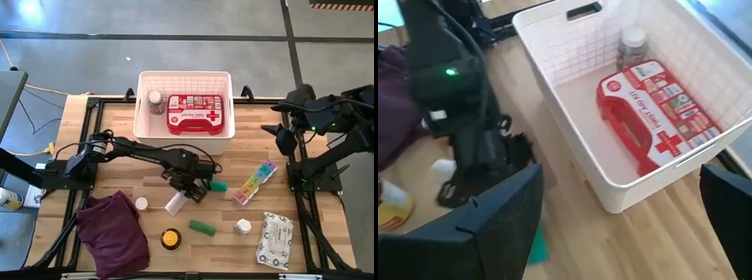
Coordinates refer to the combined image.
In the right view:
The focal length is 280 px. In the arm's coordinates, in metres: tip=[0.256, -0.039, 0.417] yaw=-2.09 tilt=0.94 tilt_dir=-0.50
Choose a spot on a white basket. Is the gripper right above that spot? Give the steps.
White basket: at (723, 66)
Going straight down, the gripper lands at: (613, 274)
Error right in the image: about 0.195 m
Error up in the image: about 0.307 m
Image right, in the arm's axes = (cos(yaw), sin(yaw)) = (cos(-2.09), sin(-2.09)) = (-0.496, -0.868)
Image up, in the arm's axes = (-sin(yaw), cos(yaw)) = (0.868, -0.496)
Move = error right * image right + error up * image up = 0.195 * (-0.496, -0.868) + 0.307 * (0.868, -0.496) = (0.170, -0.322) m
Goal = tip + move = (0.256, -0.039) + (0.170, -0.322) = (0.426, -0.361) m
Distance to move = sqrt(0.170^2 + (-0.322)^2) = 0.364 m
Lined up (within 0.02 m)? 0.364 >= 0.02, so no
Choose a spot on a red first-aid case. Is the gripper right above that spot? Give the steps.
Red first-aid case: at (658, 119)
Going straight down, the gripper lands at: (613, 274)
Error right in the image: about 0.090 m
Error up in the image: about 0.260 m
Image right, in the arm's axes = (cos(yaw), sin(yaw)) = (cos(-2.09), sin(-2.09)) = (-0.496, -0.868)
Image up, in the arm's axes = (-sin(yaw), cos(yaw)) = (0.868, -0.496)
Move = error right * image right + error up * image up = 0.090 * (-0.496, -0.868) + 0.260 * (0.868, -0.496) = (0.181, -0.207) m
Goal = tip + move = (0.256, -0.039) + (0.181, -0.207) = (0.437, -0.246) m
Distance to move = sqrt(0.181^2 + (-0.207)^2) = 0.275 m
Lined up (within 0.02 m)? 0.275 >= 0.02, so no
